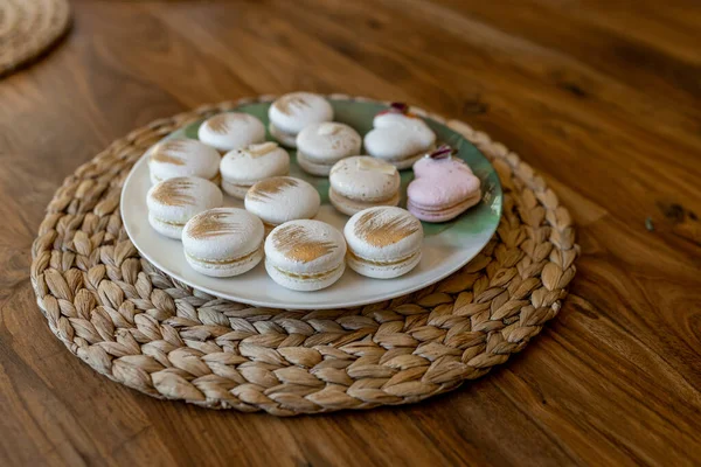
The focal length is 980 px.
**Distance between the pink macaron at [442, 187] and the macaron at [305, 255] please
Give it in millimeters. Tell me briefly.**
roughly 118 millimeters

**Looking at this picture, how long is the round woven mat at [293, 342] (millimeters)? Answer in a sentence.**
I'd say 324 millimeters.

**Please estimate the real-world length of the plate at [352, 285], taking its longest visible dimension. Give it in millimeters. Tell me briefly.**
around 237 millimeters

